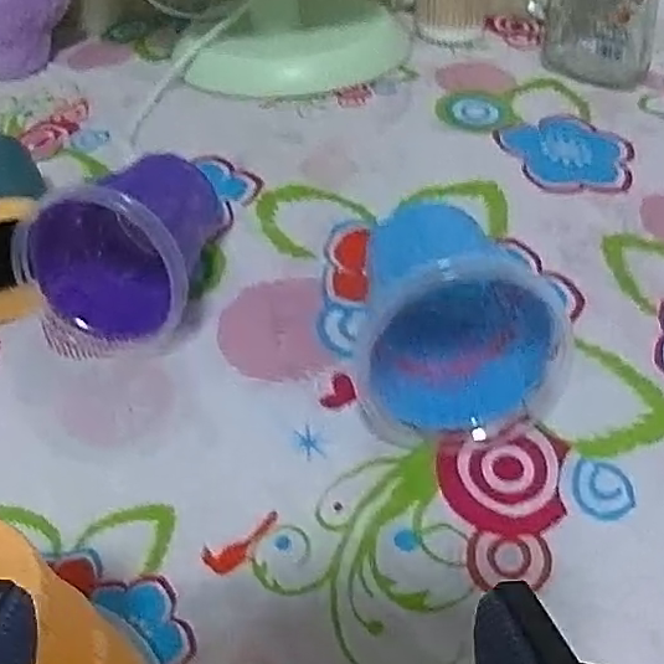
To get the purple cup out of the picture by the longest sideways route, do I slide it left or right?

Right.

If the purple cup gets towed away from the middle of the image, which side goes first, right or left?

Left.

